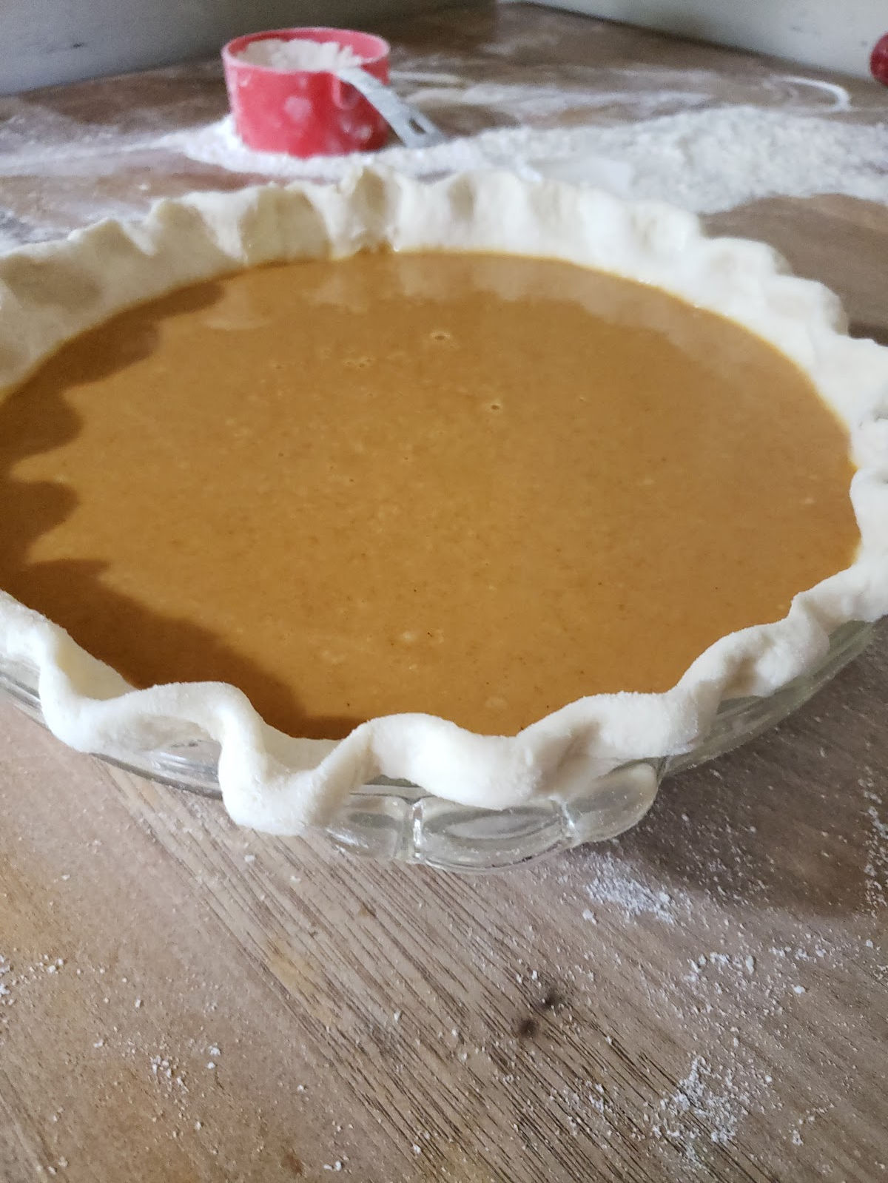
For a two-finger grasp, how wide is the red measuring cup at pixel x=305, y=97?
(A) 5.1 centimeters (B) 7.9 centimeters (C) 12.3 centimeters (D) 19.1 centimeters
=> B
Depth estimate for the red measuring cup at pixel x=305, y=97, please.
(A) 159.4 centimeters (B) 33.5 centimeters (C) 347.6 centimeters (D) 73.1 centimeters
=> D
